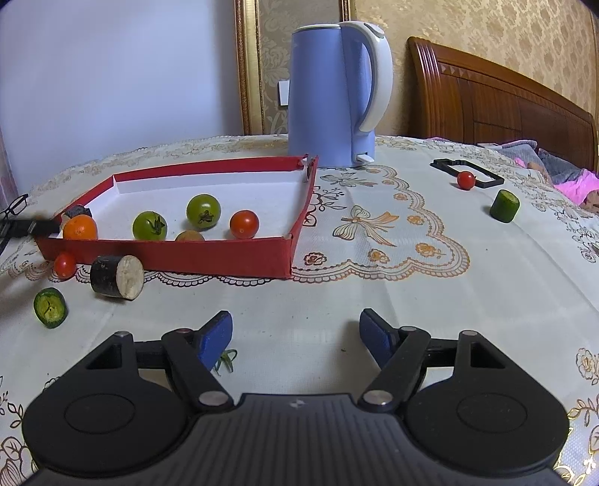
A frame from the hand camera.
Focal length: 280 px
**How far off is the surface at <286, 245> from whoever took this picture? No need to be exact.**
approximately 19 centimetres

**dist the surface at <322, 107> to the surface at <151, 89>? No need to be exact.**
approximately 83 centimetres

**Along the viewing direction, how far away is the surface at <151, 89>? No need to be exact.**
approximately 82 centimetres

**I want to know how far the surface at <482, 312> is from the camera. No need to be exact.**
approximately 16 centimetres

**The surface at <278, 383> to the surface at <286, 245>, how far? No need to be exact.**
approximately 9 centimetres

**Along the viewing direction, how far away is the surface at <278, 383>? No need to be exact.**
approximately 13 centimetres

